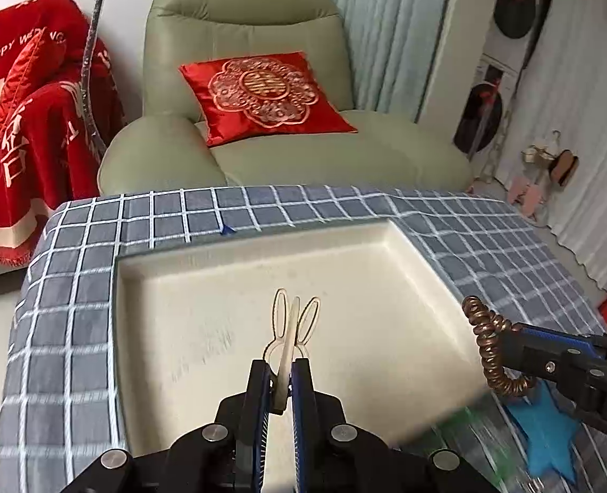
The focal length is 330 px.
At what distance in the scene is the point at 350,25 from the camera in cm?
118.3

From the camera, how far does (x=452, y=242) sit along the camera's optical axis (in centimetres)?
41.3

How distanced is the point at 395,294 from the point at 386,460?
272 millimetres

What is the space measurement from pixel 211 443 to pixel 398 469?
0.043 metres

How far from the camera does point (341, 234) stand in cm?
34.7

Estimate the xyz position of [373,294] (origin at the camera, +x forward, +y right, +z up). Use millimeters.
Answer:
(313, 69, -45)

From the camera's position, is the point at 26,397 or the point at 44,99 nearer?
the point at 26,397

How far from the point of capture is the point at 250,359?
0.769 ft

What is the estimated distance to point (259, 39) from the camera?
38.93 inches

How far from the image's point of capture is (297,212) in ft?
1.323

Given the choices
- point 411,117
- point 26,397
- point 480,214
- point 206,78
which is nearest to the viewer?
point 26,397

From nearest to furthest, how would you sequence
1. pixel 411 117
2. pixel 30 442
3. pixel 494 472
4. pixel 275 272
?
pixel 30 442 < pixel 494 472 < pixel 275 272 < pixel 411 117

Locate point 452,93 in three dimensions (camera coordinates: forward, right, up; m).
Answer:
(1.166, 0.623, 0.653)

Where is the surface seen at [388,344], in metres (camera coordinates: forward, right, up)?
(0.269, 0.075, -0.083)

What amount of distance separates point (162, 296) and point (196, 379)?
0.088 m

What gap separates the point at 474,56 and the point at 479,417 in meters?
1.396

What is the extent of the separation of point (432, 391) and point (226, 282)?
206mm

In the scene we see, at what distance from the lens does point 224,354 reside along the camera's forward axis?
233 mm

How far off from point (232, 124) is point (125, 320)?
26.11 inches

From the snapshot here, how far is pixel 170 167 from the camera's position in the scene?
1.894 feet

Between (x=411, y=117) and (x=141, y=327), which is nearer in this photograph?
(x=141, y=327)

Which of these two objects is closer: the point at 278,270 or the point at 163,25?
the point at 278,270

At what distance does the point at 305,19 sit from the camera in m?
1.051
